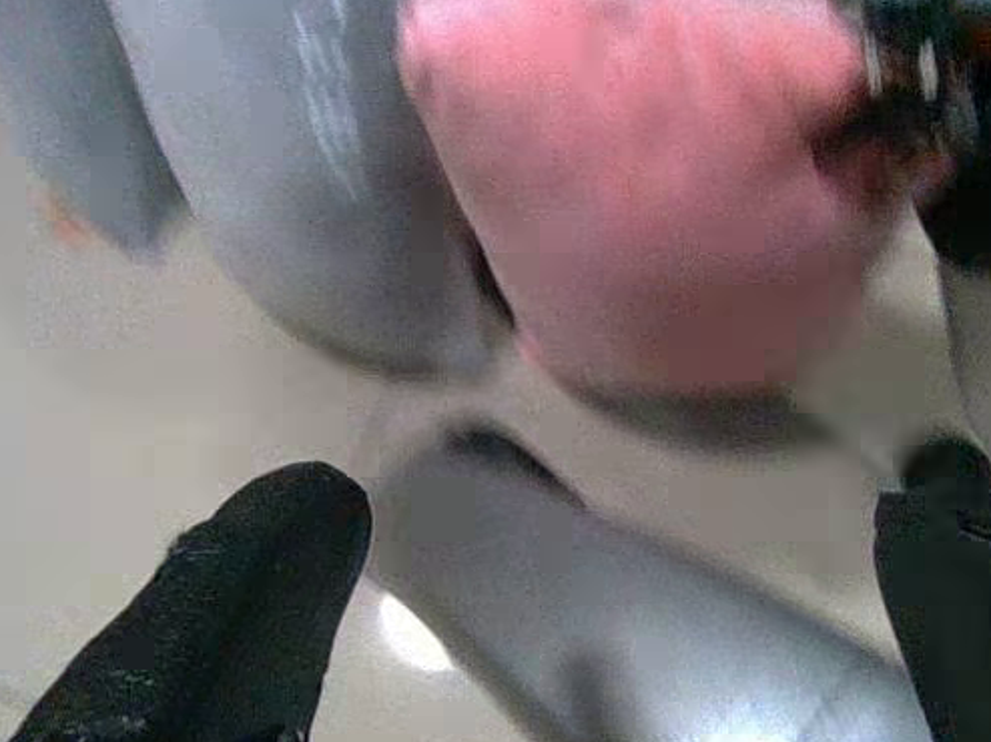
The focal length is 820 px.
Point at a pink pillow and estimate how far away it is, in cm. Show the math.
Pixel: (626, 119)
Opposite edges: (450, 180), (887, 180)
Apparent size = 887 - 450 = 437 px
Real size ~ 20.9 cm
Distance from the camera = focal length * real size / apparent size = 820 * 20.9 / 437 = 39.2 cm
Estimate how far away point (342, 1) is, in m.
0.376
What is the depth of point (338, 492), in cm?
9.6
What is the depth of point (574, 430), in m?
0.669
